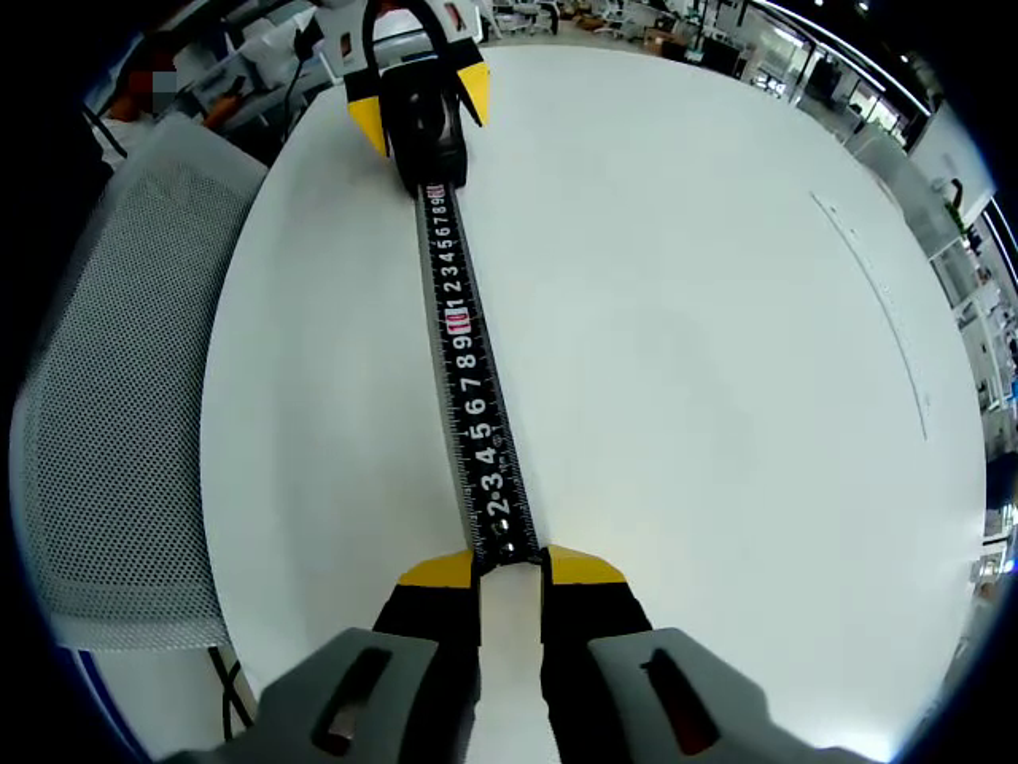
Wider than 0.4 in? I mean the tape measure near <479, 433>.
yes

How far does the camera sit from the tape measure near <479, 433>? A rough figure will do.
Roughly 12 cm from the viewpoint.

